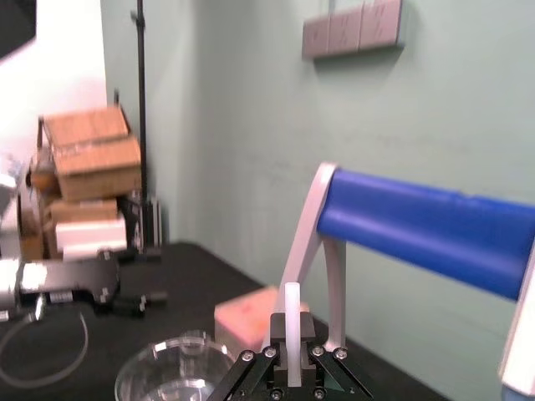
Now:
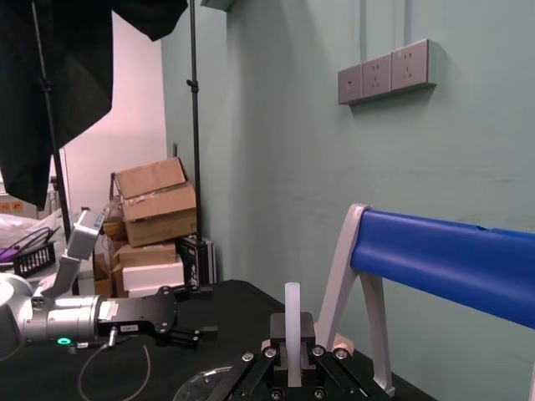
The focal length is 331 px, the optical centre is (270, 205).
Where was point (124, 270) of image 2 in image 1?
[58, 228]
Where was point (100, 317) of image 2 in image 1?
[24, 285]
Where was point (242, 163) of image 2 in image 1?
[192, 117]
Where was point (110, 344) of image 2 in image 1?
[37, 316]
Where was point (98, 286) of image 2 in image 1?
[25, 246]
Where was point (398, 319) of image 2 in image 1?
[346, 282]
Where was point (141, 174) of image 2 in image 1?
[76, 122]
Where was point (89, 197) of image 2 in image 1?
[13, 143]
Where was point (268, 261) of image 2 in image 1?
[218, 222]
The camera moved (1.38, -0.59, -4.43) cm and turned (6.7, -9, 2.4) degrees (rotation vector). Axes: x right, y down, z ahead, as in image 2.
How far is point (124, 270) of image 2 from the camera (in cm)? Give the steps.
In image 1: (58, 228)
Lens distortion: small
Without the rotation = (58, 228) rotated by (-6.7, 9, -2.4) degrees = (124, 271)
Parallax in y = 271 - 270 = 1 px, too small to triangulate
Estimated depth ≈ 169.3 cm
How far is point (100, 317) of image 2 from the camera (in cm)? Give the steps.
In image 1: (24, 285)
Lens distortion: small
Without the rotation = (24, 285) rotated by (-6.7, 9, -2.4) degrees = (94, 326)
Parallax in y = 326 - 317 = 9 px, too small to triangulate
Estimated depth ≈ 41.3 cm
